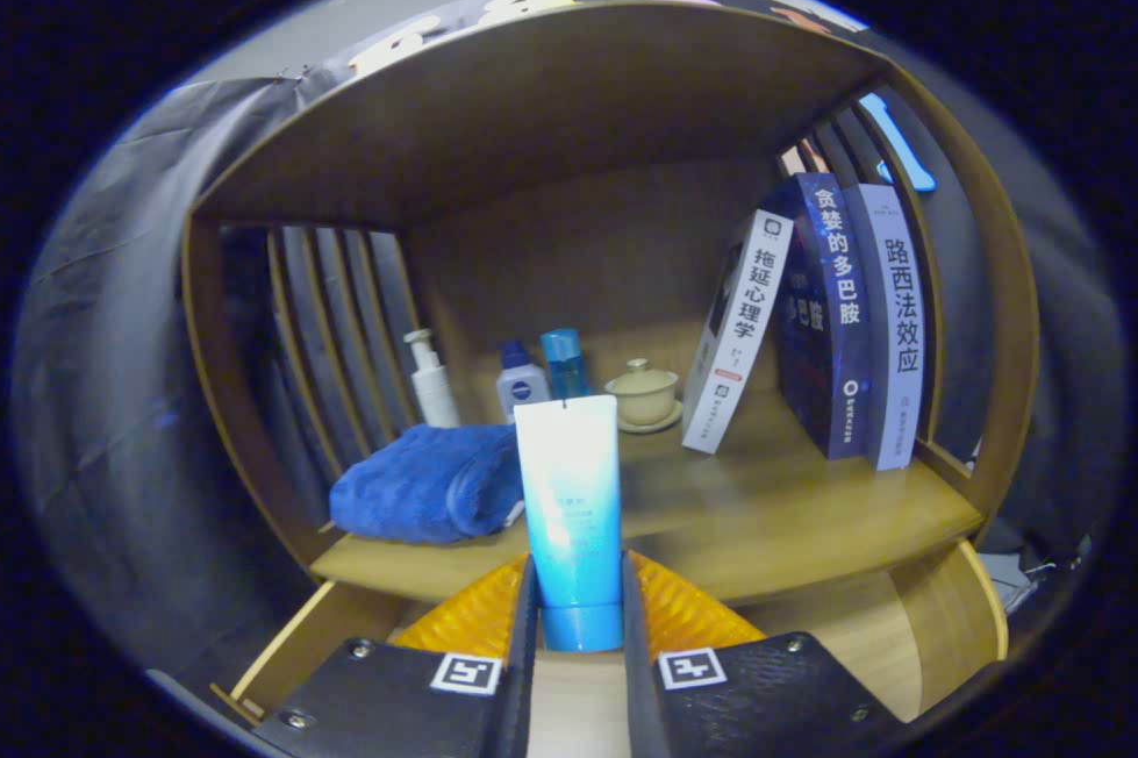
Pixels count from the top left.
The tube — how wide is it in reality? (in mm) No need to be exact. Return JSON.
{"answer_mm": 32}

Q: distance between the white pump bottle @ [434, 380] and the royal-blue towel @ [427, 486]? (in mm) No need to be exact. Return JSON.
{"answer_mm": 204}

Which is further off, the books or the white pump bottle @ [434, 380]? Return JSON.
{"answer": "white pump bottle"}

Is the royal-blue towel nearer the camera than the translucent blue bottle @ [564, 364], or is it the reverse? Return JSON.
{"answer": "royal-blue towel"}

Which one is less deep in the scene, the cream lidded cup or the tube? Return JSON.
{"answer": "tube"}

